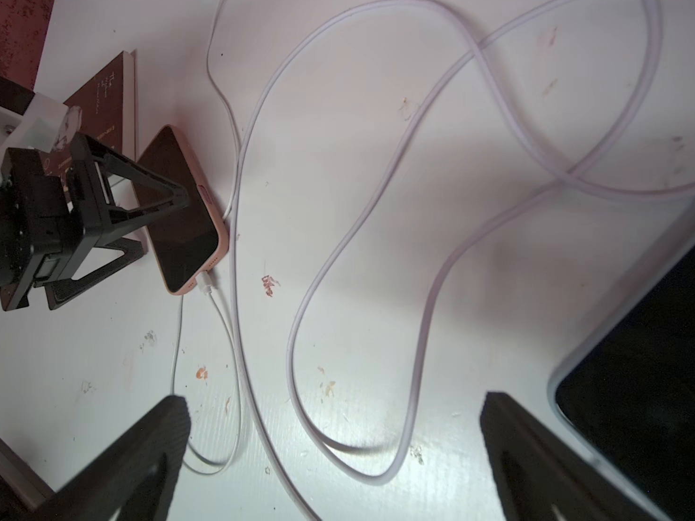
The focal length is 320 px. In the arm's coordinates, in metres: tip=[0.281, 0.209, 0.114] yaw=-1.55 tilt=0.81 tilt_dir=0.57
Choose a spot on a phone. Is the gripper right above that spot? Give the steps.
Phone: at (190, 237)
Going straight down, the gripper lands at: (417, 363)
Error right in the image: about -0.190 m
Error up in the image: about 0.083 m
Image right, in the arm's axes = (cos(yaw), sin(yaw)) = (cos(-1.55), sin(-1.55)) = (0.021, -1.000)
Image up, in the arm's axes = (-sin(yaw), cos(yaw)) = (1.000, 0.021)
Move = error right * image right + error up * image up = -0.190 * (0.021, -1.000) + 0.083 * (1.000, 0.021) = (0.079, 0.192) m
Target = tip + move = (0.281, 0.209) + (0.079, 0.192) = (0.360, 0.401) m
Distance to move = sqrt(0.079^2 + 0.192^2) = 0.208 m
Lined up (within 0.02 m)? 0.208 >= 0.02, so no
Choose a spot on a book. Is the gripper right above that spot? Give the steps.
Book: at (105, 98)
Going straight down, the gripper lands at: (417, 363)
Error right in the image: about -0.355 m
Error up in the image: about 0.253 m
Image right, in the arm's axes = (cos(yaw), sin(yaw)) = (cos(-1.55), sin(-1.55)) = (0.021, -1.000)
Image up, in the arm's axes = (-sin(yaw), cos(yaw)) = (1.000, 0.021)
Move = error right * image right + error up * image up = -0.355 * (0.021, -1.000) + 0.253 * (1.000, 0.021) = (0.246, 0.360) m
Target = tip + move = (0.281, 0.209) + (0.246, 0.360) = (0.527, 0.569) m
Distance to move = sqrt(0.246^2 + 0.360^2) = 0.436 m
Lined up (within 0.02 m)? 0.436 >= 0.02, so no
